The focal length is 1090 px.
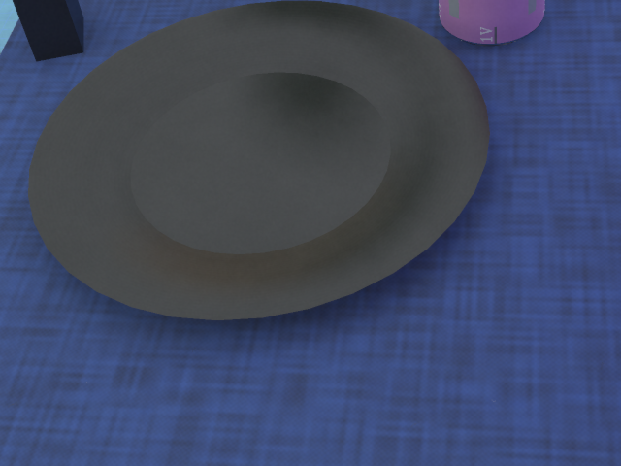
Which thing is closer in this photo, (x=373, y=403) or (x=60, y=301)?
(x=373, y=403)

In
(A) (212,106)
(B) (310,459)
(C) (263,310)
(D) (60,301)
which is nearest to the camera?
(B) (310,459)

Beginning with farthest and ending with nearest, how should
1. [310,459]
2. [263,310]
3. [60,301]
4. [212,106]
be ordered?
[212,106] → [60,301] → [263,310] → [310,459]

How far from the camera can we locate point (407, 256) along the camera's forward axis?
1.777 feet

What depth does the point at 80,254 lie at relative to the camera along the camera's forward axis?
574 mm

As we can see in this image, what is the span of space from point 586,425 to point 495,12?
10.82 inches

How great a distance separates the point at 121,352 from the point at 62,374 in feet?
0.101

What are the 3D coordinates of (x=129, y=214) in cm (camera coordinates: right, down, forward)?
(-10.1, -1.1, 60.5)

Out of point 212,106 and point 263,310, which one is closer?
point 263,310

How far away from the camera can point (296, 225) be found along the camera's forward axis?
1.921 feet

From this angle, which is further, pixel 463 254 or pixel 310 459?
pixel 463 254

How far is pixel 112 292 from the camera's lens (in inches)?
21.65

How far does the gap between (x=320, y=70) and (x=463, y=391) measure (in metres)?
0.249

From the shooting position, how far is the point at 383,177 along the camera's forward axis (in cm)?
60.2

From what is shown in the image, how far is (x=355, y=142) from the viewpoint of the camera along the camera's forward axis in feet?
2.049

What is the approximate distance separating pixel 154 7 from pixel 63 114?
0.439 ft

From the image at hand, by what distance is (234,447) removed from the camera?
0.500 metres

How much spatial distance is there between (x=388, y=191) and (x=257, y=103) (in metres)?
0.116

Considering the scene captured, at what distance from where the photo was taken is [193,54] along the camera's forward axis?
68.8cm

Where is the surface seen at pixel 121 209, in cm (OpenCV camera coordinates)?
(-10.5, -1.3, 60.7)

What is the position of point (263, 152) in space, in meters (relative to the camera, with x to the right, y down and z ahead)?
(-0.027, -0.046, 0.628)

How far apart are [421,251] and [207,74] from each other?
213 millimetres

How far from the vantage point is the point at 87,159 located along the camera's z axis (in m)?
0.633
